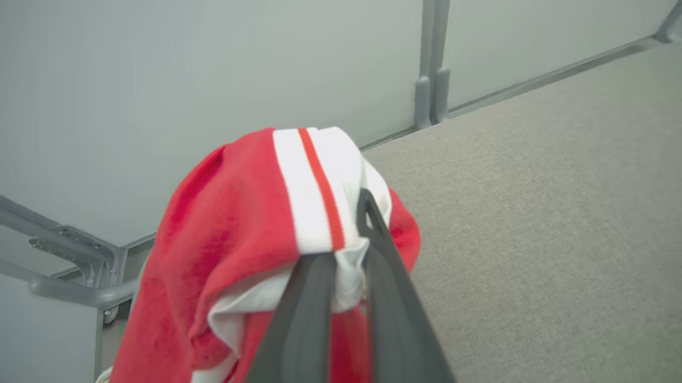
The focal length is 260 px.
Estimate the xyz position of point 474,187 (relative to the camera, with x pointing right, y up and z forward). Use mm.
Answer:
(149, -4, 291)

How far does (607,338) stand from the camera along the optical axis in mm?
201

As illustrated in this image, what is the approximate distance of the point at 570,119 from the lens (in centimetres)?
33.5

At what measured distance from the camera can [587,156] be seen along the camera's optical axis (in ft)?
0.98

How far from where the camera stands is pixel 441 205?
288 mm

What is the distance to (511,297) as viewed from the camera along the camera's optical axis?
0.758ft

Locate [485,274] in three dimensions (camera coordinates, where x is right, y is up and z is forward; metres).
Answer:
(0.137, -0.086, 0.245)

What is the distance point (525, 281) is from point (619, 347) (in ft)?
0.27

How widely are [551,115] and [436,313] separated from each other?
0.31 m

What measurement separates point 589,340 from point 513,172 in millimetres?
170

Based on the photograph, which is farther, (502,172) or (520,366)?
(502,172)

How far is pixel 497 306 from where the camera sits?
0.23 meters

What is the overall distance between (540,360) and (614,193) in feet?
0.65

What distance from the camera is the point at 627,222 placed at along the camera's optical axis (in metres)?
0.25

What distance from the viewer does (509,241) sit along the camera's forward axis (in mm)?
256

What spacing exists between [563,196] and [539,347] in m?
0.16

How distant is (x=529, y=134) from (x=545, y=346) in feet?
0.78

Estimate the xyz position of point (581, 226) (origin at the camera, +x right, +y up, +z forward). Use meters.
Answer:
(0.240, -0.043, 0.252)

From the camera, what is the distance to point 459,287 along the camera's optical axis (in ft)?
0.80

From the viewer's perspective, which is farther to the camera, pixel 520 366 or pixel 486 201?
pixel 486 201

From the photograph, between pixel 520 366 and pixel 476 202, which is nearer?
pixel 520 366
